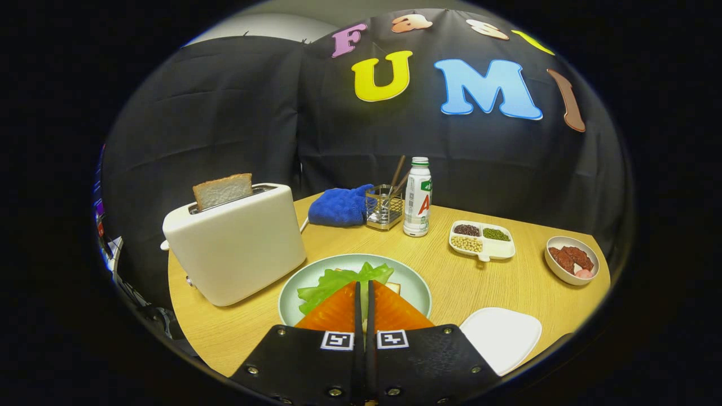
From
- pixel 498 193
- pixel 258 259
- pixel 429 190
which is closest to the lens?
pixel 258 259

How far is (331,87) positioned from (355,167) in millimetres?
533

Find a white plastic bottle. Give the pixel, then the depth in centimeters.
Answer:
(418, 197), 40.0 centimeters

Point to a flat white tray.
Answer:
(501, 336)

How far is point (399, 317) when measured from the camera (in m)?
0.087

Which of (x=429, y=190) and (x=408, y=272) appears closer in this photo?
(x=408, y=272)

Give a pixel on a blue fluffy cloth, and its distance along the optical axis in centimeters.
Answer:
(338, 207), 50.7 centimeters

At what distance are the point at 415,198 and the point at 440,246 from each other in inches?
5.38

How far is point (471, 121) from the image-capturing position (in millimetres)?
470

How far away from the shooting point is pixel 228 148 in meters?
0.722

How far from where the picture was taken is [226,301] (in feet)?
0.610

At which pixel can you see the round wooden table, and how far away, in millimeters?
[451,282], 270 millimeters

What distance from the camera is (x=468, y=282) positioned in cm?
26.1

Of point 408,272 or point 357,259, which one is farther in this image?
point 357,259

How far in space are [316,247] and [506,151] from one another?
0.646 meters

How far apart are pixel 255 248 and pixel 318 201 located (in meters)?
0.330

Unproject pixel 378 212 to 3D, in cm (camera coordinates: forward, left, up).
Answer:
(48.5, -2.9, -0.7)

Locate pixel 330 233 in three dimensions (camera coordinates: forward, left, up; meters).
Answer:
(0.482, 0.098, -0.070)

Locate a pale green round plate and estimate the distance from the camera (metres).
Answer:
[414, 285], 0.242 metres

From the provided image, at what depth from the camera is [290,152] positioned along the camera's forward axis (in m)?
1.023

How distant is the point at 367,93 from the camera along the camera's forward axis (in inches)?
25.72

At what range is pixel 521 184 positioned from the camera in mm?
440
